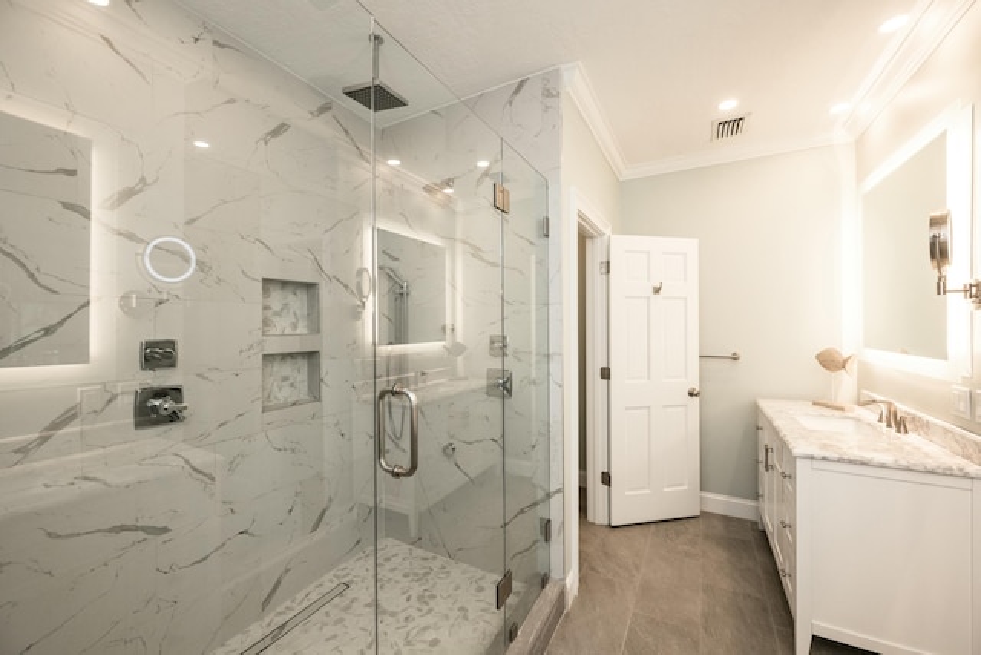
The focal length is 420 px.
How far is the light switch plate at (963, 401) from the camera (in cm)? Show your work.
Endpoints: (962, 385), (961, 417)
Actual size ≈ 13.0 cm
Size in the image = √((962 - 961)² + (417 - 385)²) = 32 px
Distance = focal length × actual size / size in the image = 420 × 13.0 / 32 = 170.6 cm
